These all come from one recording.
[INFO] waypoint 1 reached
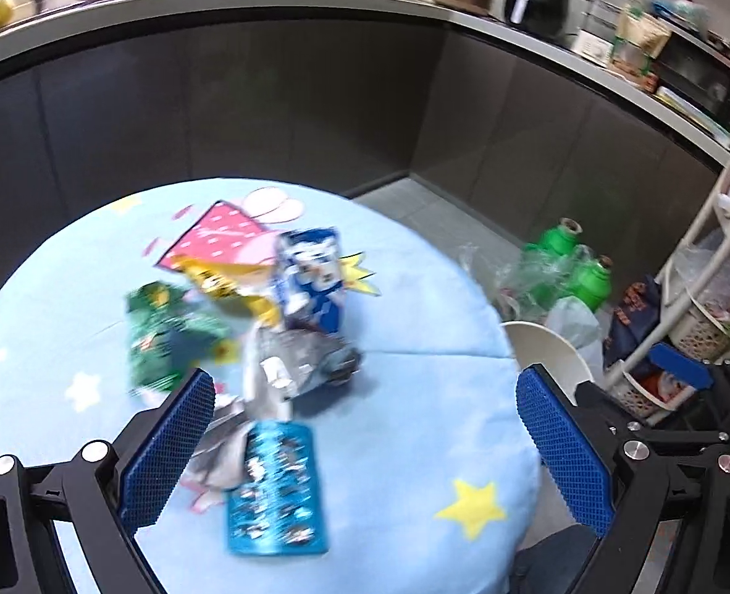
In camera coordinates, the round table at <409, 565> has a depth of 8.3 in.
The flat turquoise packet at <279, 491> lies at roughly 8.9 in from the camera.
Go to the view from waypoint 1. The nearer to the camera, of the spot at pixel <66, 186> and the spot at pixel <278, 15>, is the spot at pixel <66, 186>.
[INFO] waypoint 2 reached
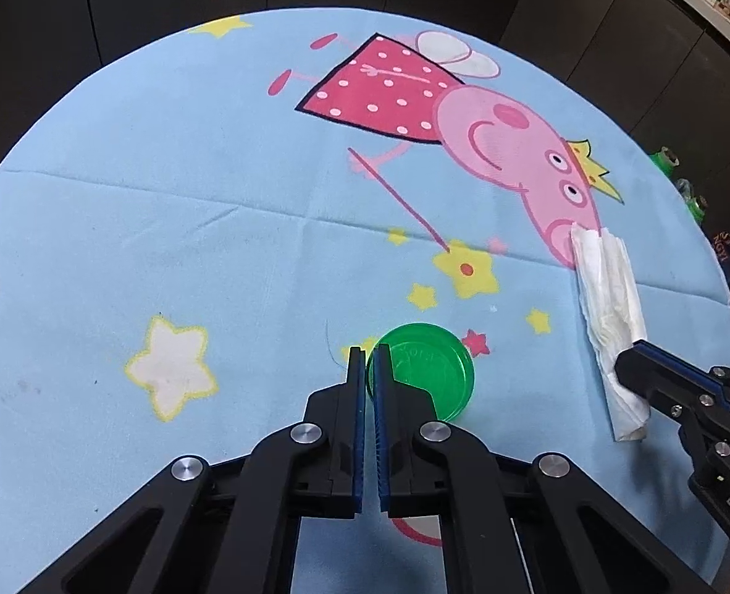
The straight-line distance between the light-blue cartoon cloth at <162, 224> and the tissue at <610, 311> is 8.3 in.
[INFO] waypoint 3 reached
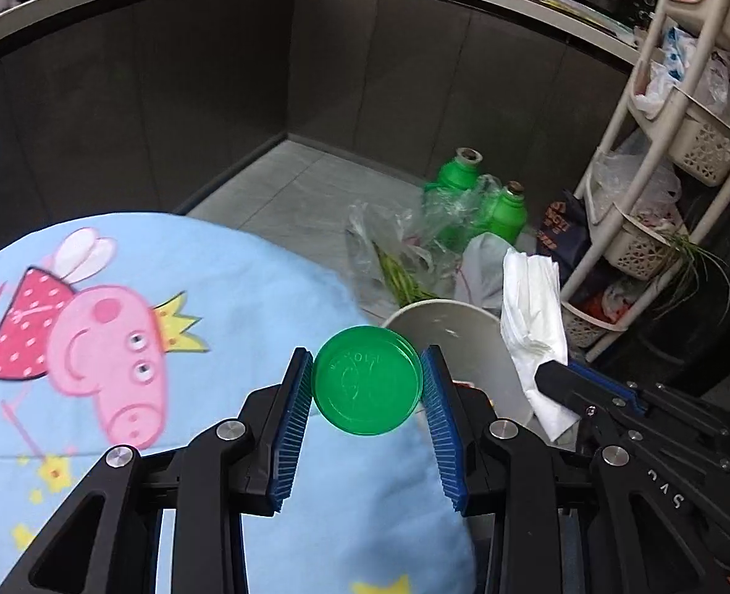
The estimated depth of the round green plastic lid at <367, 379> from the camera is 4.9 in.
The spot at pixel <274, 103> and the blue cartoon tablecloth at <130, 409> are 53.2 in apart.
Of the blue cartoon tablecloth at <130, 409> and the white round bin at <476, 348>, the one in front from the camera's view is the blue cartoon tablecloth.
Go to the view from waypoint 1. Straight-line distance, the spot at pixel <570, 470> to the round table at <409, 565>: 7.6 in.
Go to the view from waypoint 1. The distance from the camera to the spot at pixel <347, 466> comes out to 10.2 in.
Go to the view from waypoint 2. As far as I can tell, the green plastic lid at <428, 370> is 5.2 in from the camera.
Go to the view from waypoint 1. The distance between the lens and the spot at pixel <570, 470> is 3.1 in.
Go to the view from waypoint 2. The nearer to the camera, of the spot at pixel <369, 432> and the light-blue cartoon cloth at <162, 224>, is the spot at pixel <369, 432>.
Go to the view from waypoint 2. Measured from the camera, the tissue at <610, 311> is 6.0 in away.
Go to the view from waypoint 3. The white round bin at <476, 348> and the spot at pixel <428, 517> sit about 11.9 in from each other.
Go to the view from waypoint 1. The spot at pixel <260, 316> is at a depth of 12.2 in.
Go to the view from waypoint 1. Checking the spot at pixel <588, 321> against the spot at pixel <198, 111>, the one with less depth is the spot at pixel <198, 111>.
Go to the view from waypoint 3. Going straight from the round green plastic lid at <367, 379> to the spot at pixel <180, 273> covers 9.7 in.
